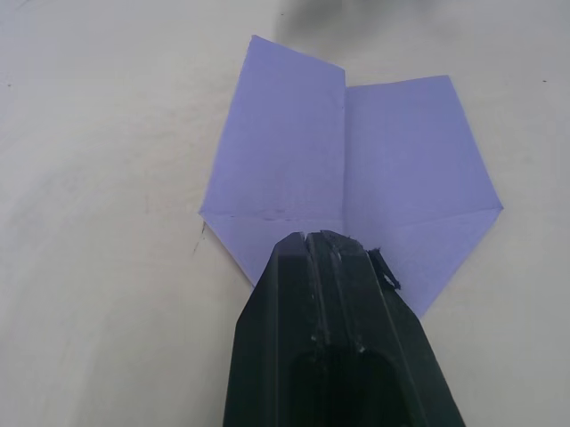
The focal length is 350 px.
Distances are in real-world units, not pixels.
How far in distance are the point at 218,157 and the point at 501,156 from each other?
97 millimetres

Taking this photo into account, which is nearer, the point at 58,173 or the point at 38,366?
the point at 38,366

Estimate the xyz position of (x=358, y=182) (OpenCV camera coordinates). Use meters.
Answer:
(0.023, -0.010, 0.112)

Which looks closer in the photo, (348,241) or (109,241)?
(348,241)

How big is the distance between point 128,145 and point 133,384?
3.94 inches

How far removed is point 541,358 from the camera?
0.269 feet

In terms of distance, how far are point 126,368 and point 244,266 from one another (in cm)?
4.2

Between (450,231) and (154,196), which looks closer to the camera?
(450,231)

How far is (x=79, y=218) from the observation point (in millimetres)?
131

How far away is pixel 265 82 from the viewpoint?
0.13 m

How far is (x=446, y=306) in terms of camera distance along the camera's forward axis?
8.9cm

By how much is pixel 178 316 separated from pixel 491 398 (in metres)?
0.08

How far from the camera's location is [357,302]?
0.06 metres

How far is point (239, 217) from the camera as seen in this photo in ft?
0.36

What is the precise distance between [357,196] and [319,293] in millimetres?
53

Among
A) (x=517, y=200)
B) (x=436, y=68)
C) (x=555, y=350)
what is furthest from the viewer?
(x=436, y=68)

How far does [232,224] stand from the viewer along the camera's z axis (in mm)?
108

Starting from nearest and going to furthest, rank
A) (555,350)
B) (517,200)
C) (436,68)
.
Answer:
1. (555,350)
2. (517,200)
3. (436,68)

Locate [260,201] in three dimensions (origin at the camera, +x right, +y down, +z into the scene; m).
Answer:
(-0.008, -0.004, 0.110)

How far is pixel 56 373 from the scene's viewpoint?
97 millimetres

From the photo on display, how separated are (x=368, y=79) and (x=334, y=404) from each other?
13.1cm

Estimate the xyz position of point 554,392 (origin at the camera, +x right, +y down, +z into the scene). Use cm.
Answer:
(6.0, 4.0, 7.8)

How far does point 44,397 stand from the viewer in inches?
3.69
